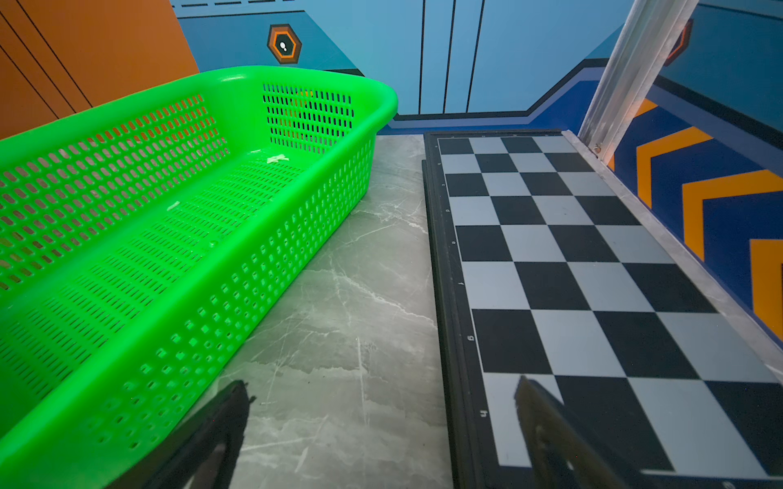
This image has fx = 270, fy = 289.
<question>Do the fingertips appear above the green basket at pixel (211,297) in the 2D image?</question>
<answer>No.</answer>
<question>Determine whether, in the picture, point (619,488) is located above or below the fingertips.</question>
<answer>Below.</answer>
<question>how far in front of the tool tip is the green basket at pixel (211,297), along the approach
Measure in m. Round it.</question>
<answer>0.06 m forward.</answer>
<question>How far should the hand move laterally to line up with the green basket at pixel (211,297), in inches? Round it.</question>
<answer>4 in to the left.</answer>
